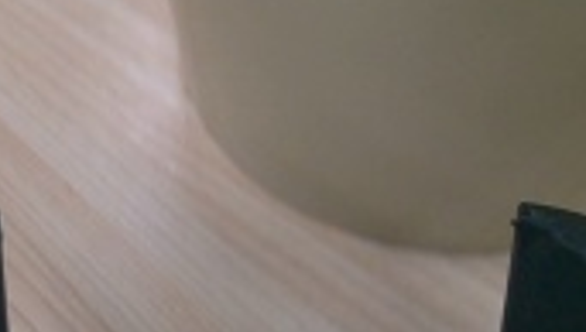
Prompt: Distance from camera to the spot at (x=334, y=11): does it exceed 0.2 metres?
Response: no

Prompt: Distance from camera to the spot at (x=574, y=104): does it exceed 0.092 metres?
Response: yes

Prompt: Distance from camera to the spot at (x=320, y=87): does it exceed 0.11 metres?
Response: yes

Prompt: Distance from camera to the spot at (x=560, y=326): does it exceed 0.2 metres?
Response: no

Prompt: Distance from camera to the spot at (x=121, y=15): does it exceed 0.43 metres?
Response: no

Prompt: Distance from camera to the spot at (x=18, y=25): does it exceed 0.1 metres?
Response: yes

